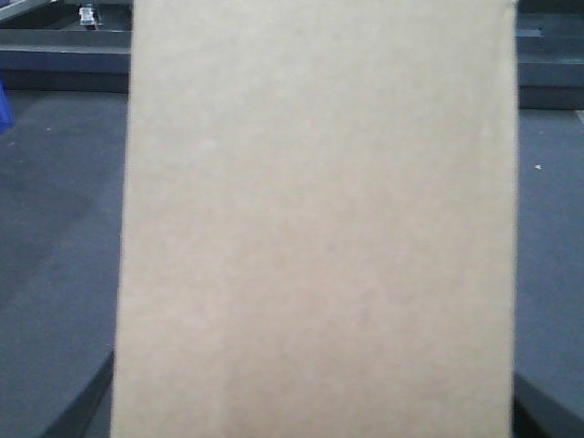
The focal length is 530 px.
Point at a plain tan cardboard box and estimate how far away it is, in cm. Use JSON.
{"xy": [315, 246], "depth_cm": 7.4}
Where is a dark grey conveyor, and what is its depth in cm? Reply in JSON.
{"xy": [31, 268], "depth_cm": 62.5}
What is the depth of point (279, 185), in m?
0.07
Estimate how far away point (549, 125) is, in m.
0.91
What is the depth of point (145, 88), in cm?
7.6
